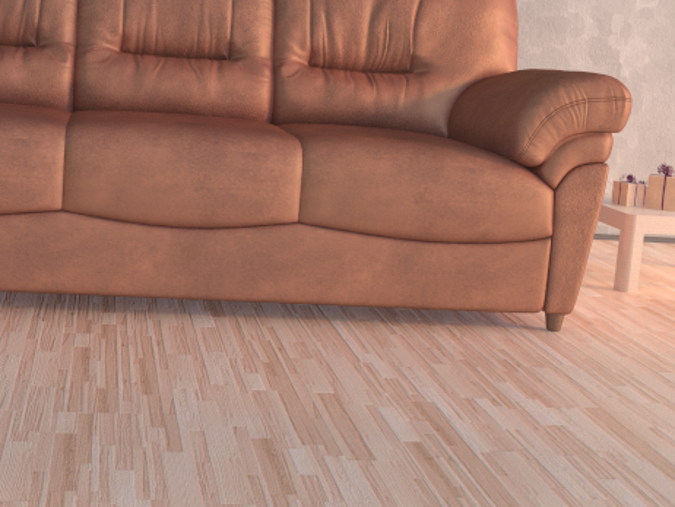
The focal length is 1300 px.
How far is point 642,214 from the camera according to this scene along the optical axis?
3958 millimetres

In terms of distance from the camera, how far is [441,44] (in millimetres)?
3814

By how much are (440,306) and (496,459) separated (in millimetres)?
1019

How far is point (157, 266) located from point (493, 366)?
2.71 feet

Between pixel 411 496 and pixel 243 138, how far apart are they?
1311mm

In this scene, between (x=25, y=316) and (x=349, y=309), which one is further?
(x=349, y=309)

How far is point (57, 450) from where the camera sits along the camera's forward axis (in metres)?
2.08

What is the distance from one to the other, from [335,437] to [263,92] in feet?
5.21

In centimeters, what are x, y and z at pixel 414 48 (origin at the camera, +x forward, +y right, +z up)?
(380, 22, 60)

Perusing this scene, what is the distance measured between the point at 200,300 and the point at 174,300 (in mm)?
70

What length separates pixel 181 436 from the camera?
221cm

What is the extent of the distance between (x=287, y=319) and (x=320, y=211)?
0.96ft

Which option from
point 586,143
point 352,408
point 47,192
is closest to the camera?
point 352,408

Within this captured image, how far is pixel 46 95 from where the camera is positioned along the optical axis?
353cm

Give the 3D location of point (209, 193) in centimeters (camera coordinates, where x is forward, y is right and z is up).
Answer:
(304, -30, 14)

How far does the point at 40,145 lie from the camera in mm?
2978

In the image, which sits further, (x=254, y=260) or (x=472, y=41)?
(x=472, y=41)

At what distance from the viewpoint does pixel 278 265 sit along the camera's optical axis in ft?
10.2

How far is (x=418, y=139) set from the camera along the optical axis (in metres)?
3.29

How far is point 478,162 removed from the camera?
125 inches

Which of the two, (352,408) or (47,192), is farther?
(47,192)

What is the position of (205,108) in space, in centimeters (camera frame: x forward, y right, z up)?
(360, -37, 40)

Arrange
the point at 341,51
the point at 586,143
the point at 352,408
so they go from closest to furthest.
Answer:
1. the point at 352,408
2. the point at 586,143
3. the point at 341,51
